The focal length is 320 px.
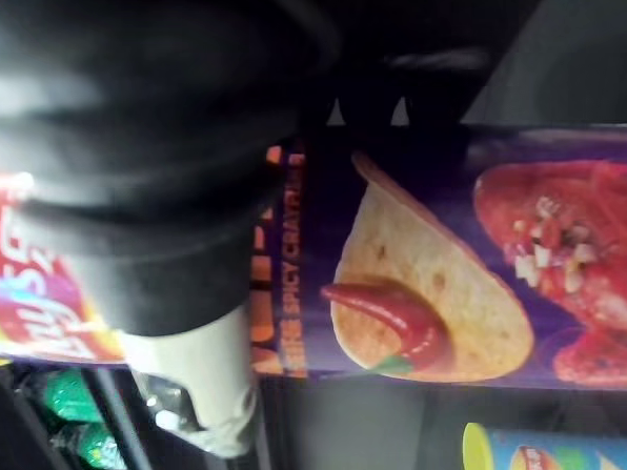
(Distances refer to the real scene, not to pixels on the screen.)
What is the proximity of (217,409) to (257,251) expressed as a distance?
38 millimetres

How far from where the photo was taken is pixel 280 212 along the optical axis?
7.6cm

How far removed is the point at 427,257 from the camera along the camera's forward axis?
0.252 feet

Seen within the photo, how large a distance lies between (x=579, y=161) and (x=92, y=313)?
125 mm

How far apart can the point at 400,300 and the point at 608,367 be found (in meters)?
0.056

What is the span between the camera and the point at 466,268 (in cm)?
7.6

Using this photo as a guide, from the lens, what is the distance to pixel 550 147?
0.079m

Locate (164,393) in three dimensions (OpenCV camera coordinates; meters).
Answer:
(-0.032, 0.034, 0.066)

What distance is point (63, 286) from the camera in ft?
0.251

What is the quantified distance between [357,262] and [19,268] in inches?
3.24

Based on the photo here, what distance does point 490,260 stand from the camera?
2.96 inches

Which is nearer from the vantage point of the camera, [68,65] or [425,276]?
[68,65]

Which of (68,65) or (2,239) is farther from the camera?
(2,239)

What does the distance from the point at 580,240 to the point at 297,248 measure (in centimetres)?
6.4

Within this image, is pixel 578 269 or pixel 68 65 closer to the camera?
pixel 68 65

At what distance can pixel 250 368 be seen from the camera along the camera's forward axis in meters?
0.075

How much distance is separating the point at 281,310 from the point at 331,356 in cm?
1.9

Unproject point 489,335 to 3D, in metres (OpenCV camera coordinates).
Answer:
(0.044, 0.025, 0.078)

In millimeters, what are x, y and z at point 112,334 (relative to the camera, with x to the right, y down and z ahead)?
(-53, 26, 82)

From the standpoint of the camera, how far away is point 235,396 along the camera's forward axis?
0.235 feet

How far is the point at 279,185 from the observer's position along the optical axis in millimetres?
63
